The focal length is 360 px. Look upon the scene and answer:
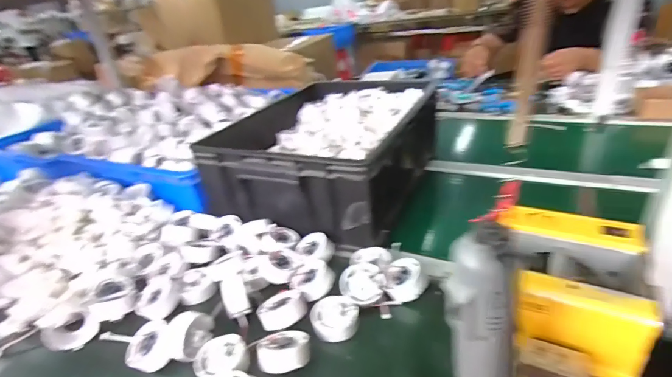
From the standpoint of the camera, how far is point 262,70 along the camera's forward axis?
1.318 m

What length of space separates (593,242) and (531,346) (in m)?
0.118

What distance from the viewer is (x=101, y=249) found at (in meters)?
0.612

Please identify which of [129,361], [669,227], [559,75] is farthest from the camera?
[559,75]

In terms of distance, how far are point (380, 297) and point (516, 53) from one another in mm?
1197

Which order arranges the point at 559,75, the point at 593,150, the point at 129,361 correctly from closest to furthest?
the point at 129,361 < the point at 593,150 < the point at 559,75

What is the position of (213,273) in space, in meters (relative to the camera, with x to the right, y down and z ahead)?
(-0.191, 0.133, 0.559)

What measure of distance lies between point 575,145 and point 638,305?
0.809 meters

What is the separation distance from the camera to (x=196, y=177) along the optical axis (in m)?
0.669

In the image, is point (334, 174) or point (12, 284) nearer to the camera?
point (334, 174)

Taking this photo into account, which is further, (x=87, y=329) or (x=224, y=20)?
(x=224, y=20)

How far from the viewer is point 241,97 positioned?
2.840 feet

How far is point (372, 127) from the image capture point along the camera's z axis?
28.05 inches

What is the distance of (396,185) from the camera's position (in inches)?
26.02

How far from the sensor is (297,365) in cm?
39.8

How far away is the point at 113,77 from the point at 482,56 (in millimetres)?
1704

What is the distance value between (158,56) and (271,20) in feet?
4.188

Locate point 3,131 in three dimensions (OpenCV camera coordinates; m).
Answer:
(-1.037, -0.177, 1.115)

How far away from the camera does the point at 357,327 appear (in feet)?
1.506

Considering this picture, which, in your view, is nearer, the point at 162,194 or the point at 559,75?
the point at 162,194

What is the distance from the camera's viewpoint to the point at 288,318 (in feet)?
1.489

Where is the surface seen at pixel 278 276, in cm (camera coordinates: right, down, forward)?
(-8.6, 13.2, 53.5)

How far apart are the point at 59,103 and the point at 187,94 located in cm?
65.1
